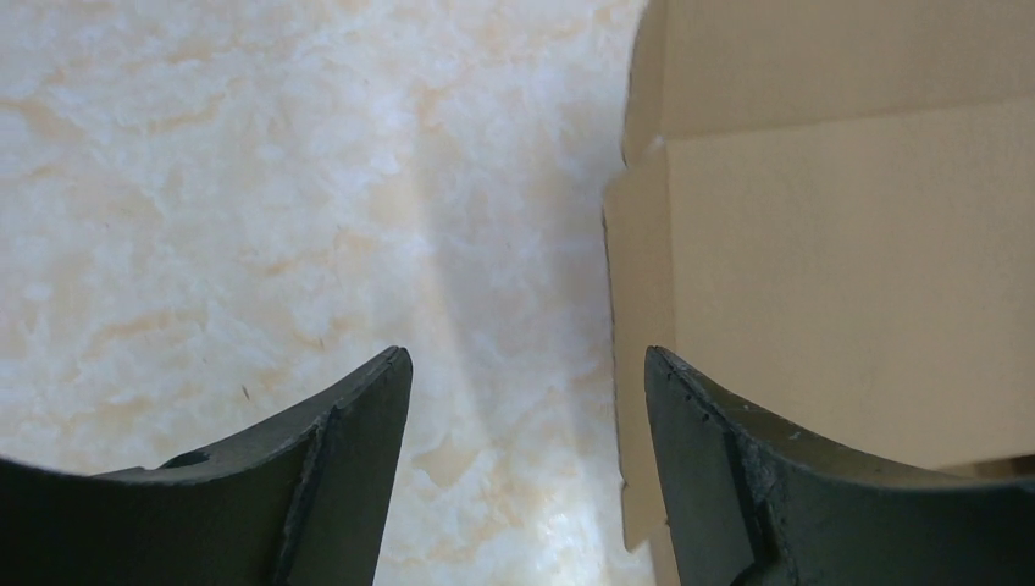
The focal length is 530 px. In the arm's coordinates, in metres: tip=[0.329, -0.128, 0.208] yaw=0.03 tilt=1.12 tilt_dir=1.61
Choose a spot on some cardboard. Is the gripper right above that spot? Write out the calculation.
Cardboard: at (820, 202)
Going straight down, the gripper lands at: (530, 398)
Gap right in the picture: about 0.128 m
Gap up in the picture: about 0.078 m
Picture right, in the arm's axes = (cos(yaw), sin(yaw)) = (cos(0.03), sin(0.03)) = (1.000, 0.030)
Picture up, in the arm's axes = (-sin(yaw), cos(yaw)) = (-0.030, 1.000)
Move = gap right * picture right + gap up * picture up = 0.128 * (1.000, 0.030) + 0.078 * (-0.030, 1.000) = (0.126, 0.082) m
Target = tip + move = (0.329, -0.128) + (0.126, 0.082) = (0.455, -0.046) m
Distance to move = sqrt(0.126^2 + 0.082^2) = 0.150 m
Lined up (within 0.02 m)? 0.150 >= 0.02, so no
